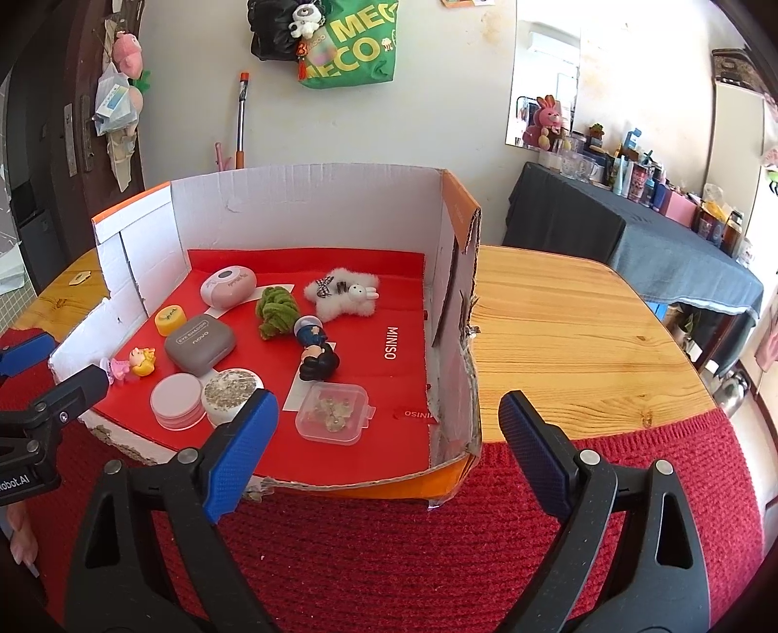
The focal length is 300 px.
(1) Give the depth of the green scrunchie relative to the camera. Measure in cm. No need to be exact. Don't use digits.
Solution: Twenty centimetres
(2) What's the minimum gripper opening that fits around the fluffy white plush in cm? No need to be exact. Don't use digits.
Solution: Six centimetres
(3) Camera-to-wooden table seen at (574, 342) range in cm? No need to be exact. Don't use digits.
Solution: Twenty-three centimetres
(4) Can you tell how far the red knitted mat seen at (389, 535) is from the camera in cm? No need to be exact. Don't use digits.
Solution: Eleven centimetres
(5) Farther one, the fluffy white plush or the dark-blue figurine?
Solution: The fluffy white plush
